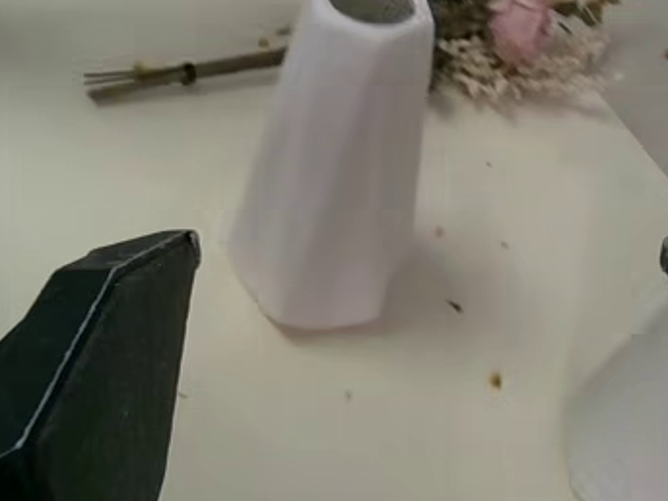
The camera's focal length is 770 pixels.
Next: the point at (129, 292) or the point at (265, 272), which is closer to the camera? The point at (129, 292).
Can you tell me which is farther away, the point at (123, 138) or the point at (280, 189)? The point at (123, 138).
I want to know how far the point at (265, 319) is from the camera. Approximately 328 mm.
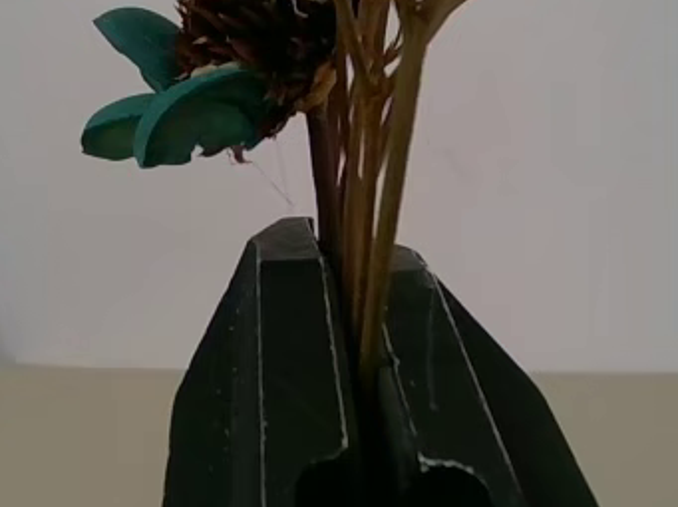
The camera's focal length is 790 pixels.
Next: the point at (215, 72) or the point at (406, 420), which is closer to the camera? The point at (406, 420).
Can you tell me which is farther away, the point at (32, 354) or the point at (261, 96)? The point at (32, 354).
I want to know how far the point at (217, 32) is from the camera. Approximately 90 mm.
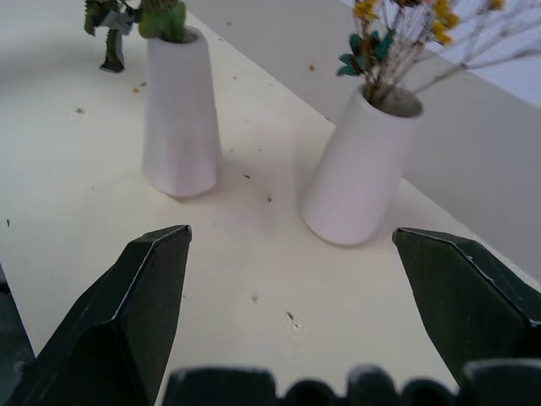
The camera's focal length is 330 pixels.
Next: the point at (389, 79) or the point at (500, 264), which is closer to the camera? The point at (500, 264).
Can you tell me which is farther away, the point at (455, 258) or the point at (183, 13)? The point at (183, 13).
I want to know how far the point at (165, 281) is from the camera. Approximately 79 mm.
